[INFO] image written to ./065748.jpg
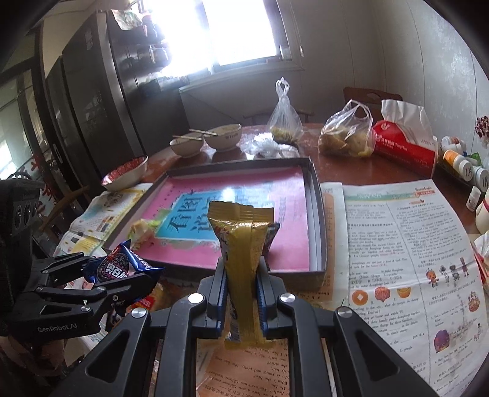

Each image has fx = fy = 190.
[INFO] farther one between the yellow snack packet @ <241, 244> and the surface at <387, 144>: The surface at <387, 144>
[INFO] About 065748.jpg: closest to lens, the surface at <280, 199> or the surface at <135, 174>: The surface at <280, 199>
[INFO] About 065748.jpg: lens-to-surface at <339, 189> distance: 274 mm
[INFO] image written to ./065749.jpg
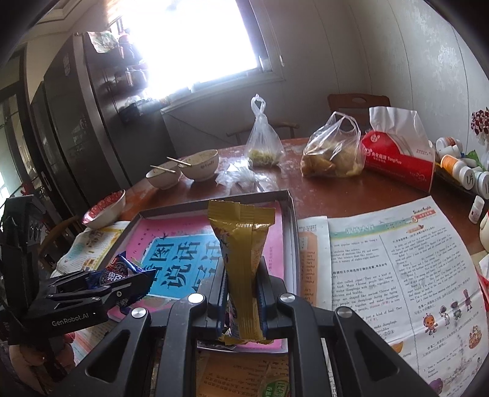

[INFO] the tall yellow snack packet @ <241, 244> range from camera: 99 mm
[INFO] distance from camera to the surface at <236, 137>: 1250 mm
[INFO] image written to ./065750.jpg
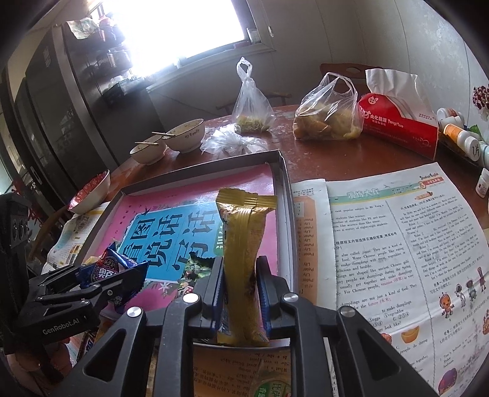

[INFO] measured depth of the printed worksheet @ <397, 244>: 140 mm
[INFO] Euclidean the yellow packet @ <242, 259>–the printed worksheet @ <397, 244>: 162 mm
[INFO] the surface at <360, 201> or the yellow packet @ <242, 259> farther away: The surface at <360, 201>
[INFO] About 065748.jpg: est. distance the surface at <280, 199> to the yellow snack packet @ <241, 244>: 187 mm
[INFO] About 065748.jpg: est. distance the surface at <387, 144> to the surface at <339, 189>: 214 mm
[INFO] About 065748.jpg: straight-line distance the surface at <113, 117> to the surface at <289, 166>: 956 mm
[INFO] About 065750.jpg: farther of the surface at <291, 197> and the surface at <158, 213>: The surface at <158, 213>
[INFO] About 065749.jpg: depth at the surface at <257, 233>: 102 mm
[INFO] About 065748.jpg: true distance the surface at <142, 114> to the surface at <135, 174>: 672 mm
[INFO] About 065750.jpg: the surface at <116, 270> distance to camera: 151 mm
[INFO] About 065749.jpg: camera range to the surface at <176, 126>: 1246 mm
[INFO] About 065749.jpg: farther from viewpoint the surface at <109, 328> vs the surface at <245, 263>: The surface at <109, 328>
